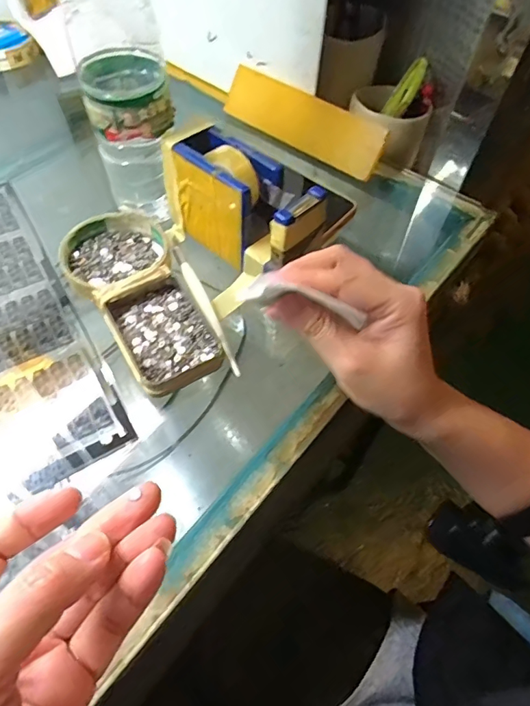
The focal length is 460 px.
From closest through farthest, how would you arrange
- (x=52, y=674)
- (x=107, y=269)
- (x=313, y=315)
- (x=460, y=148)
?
(x=52, y=674) → (x=313, y=315) → (x=107, y=269) → (x=460, y=148)

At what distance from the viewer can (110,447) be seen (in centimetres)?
29.4

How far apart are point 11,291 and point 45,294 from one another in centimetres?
2.8

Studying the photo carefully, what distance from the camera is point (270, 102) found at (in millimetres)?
468

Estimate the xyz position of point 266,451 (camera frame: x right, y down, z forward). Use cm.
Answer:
(0.1, 6.5, 30.3)

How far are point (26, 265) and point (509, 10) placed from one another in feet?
1.38

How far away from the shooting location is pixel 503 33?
354 mm

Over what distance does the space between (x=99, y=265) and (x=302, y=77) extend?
285mm

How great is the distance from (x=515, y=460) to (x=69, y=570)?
254mm

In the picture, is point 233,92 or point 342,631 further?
point 233,92

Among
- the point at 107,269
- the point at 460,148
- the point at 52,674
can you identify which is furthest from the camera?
the point at 460,148

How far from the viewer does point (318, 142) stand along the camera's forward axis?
18.09 inches

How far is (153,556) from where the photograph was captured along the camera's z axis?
0.17m

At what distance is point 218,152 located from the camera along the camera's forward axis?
1.080 ft

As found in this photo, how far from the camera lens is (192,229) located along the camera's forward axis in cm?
39.2

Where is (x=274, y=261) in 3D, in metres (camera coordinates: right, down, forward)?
(0.007, -0.067, 0.339)

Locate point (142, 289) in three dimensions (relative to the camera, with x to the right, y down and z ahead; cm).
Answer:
(-9.4, -4.9, 35.2)

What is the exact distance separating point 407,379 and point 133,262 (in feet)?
0.79

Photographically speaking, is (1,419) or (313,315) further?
(1,419)

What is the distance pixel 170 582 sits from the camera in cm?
25.8

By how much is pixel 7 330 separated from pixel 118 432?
118 millimetres

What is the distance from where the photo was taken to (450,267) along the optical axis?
0.41 m

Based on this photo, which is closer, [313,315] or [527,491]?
[313,315]
